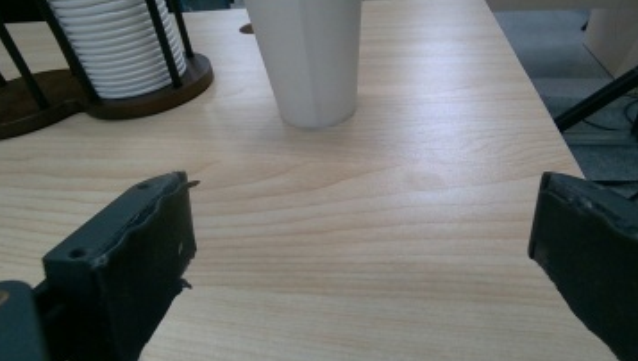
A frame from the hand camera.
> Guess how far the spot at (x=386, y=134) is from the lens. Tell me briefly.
Estimated at 237 mm.
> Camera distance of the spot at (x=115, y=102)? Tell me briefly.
The camera is 290 mm from the spot at (x=115, y=102).
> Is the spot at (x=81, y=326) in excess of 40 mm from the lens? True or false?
true
